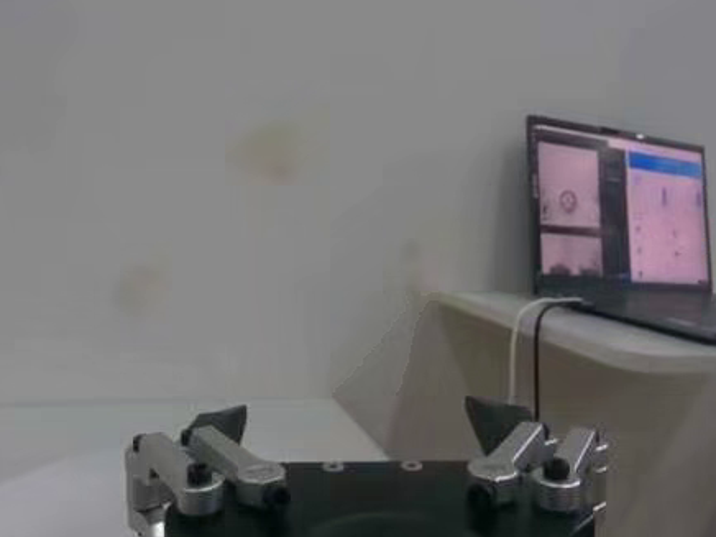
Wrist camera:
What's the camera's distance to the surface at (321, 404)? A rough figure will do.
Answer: 28 inches
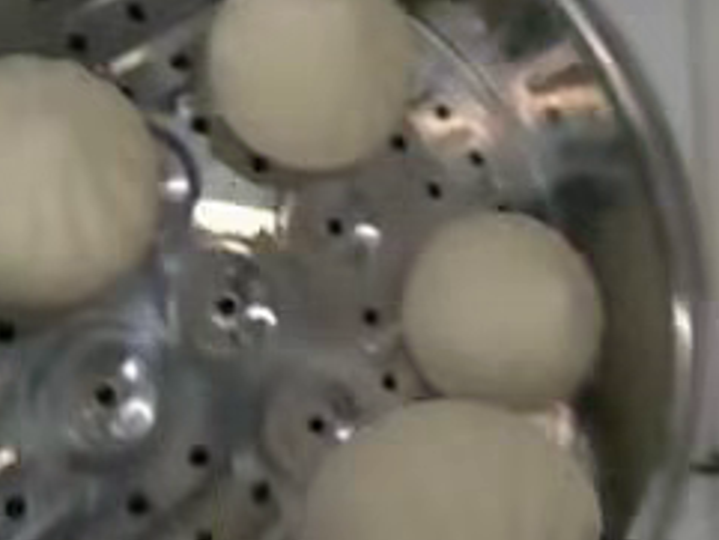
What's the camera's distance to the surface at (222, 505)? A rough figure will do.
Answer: 13 inches
